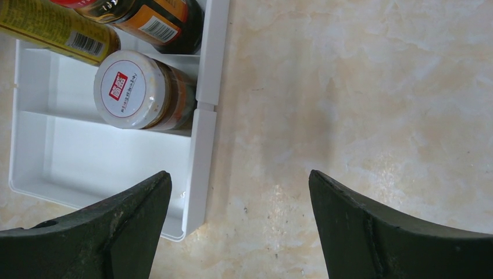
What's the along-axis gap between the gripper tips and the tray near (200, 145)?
7.9 centimetres
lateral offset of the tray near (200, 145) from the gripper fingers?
left: 4.2 centimetres
